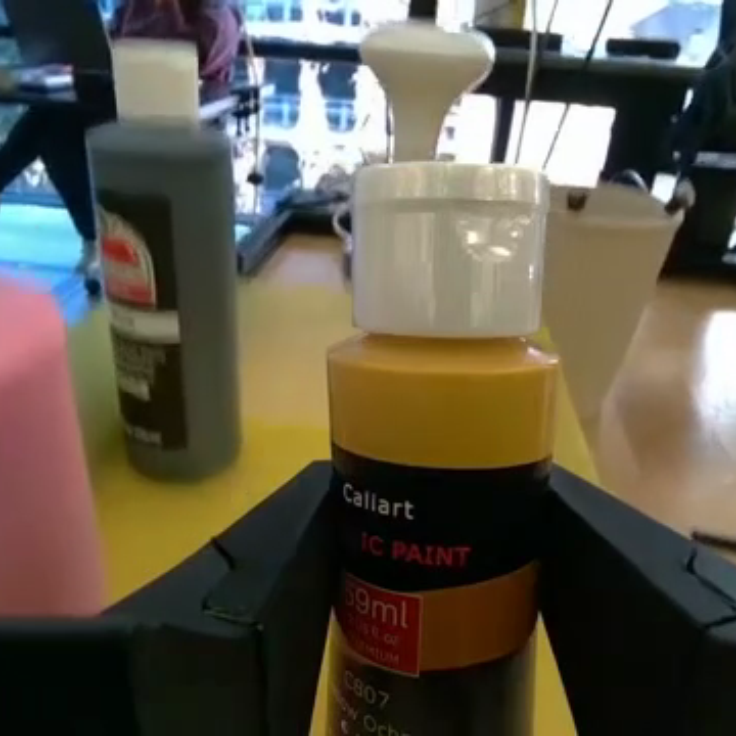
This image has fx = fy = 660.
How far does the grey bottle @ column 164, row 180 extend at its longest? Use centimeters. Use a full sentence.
At full length, the grey bottle @ column 164, row 180 measures close to 13.9 centimeters.
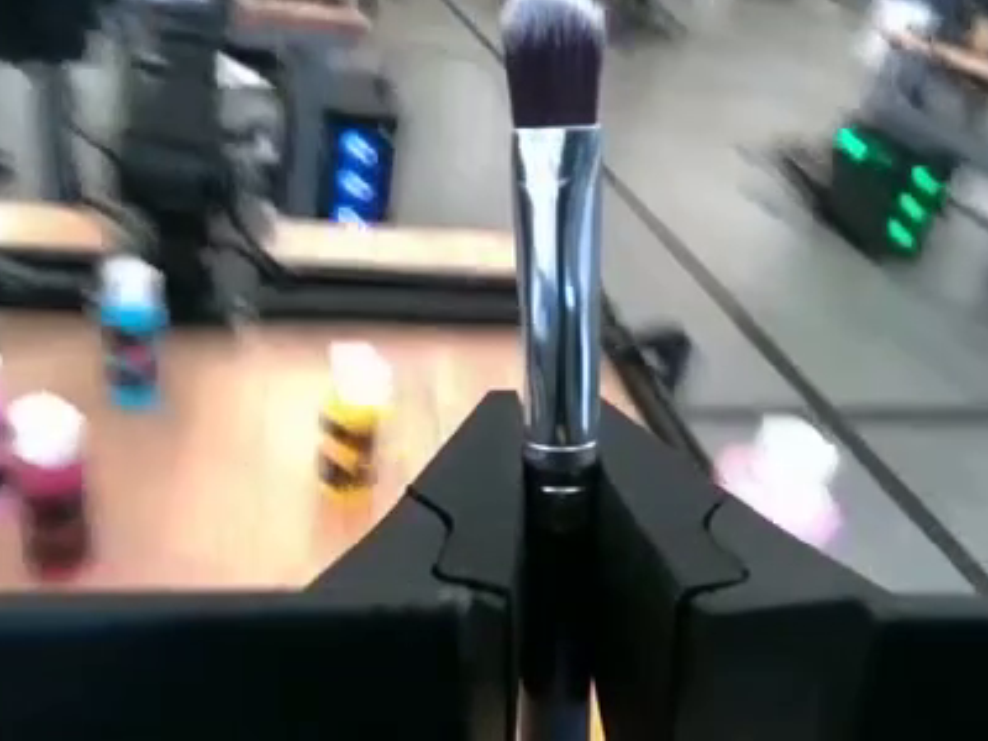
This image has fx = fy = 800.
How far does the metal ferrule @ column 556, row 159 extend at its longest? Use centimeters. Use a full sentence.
At full length, the metal ferrule @ column 556, row 159 measures close to 3.6 centimeters.
